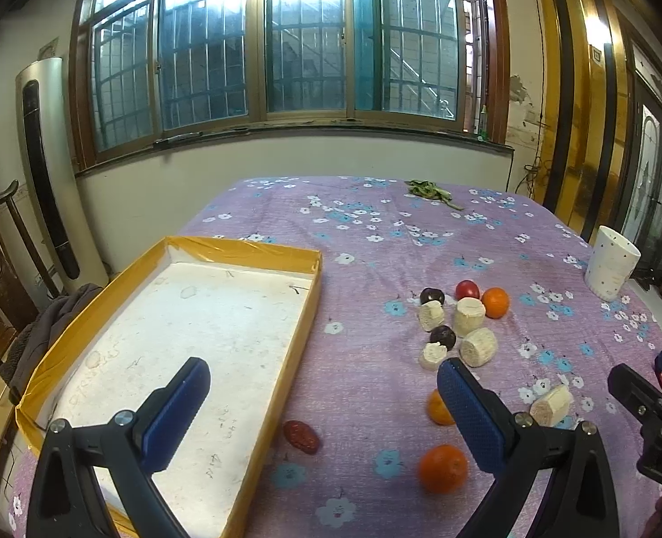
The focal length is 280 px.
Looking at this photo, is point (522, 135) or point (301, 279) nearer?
point (301, 279)

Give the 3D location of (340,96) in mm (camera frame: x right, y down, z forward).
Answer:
(56, -900, 1230)

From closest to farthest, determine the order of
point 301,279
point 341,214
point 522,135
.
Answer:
point 301,279
point 341,214
point 522,135

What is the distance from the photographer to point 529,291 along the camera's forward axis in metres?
0.31

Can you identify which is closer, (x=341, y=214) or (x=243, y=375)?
(x=243, y=375)

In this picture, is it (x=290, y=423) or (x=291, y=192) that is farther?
(x=291, y=192)

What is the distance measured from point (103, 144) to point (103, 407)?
81.55 inches

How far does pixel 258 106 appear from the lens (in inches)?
48.30

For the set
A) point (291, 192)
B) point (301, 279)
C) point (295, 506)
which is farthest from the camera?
point (291, 192)

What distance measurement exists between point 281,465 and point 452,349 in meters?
0.18

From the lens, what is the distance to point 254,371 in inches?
8.60

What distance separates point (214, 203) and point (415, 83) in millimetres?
1297

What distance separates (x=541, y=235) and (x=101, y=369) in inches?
30.10

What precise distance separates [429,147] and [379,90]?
396 millimetres

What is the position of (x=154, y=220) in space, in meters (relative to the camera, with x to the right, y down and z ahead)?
(-1.075, -0.306, 1.412)

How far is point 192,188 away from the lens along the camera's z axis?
1.32 meters

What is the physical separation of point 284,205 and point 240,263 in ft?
0.73

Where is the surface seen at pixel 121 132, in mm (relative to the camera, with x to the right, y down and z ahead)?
(-1411, -958, 1296)

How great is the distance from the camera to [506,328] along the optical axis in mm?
256

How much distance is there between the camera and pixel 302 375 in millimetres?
219

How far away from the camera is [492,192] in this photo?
68.5cm

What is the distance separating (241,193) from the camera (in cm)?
60.3

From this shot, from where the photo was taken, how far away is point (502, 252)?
0.40m
